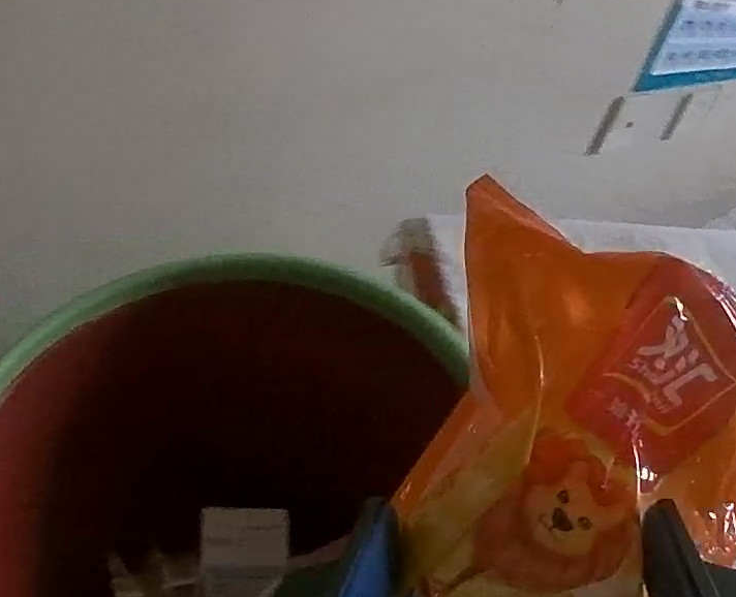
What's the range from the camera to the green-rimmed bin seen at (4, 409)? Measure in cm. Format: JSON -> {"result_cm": 24.4}
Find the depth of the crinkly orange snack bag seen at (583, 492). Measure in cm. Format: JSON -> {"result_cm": 10.4}
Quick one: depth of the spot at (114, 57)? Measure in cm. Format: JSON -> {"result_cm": 32.8}
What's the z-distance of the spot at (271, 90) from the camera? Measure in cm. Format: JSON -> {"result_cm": 41.5}
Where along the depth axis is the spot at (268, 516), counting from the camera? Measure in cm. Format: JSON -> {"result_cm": 33.9}
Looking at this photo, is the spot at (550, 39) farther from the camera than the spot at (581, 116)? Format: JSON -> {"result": false}
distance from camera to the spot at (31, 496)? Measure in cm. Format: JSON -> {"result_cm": 26.9}
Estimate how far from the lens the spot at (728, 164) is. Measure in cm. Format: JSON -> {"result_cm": 105.5}
